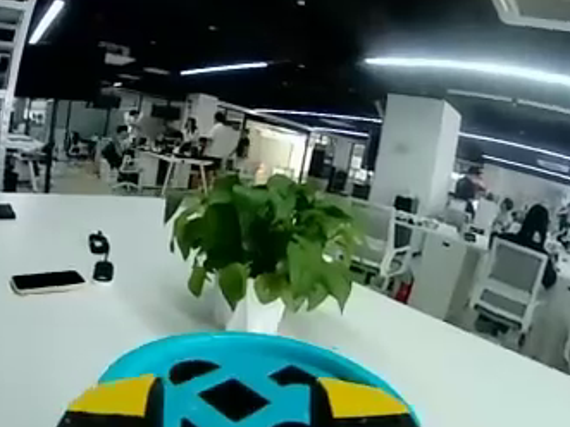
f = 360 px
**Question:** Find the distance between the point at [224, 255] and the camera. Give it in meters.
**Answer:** Around 0.582 m.

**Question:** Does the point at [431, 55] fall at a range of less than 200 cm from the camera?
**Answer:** No

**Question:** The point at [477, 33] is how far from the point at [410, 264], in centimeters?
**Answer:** I'd say 228.2 cm.

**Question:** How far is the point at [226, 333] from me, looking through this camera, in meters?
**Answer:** I'd estimate 0.269 m.

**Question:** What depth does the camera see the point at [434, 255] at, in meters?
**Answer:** Looks like 2.947 m.

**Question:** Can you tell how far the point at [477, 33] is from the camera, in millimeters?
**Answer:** It's about 2758 mm away.

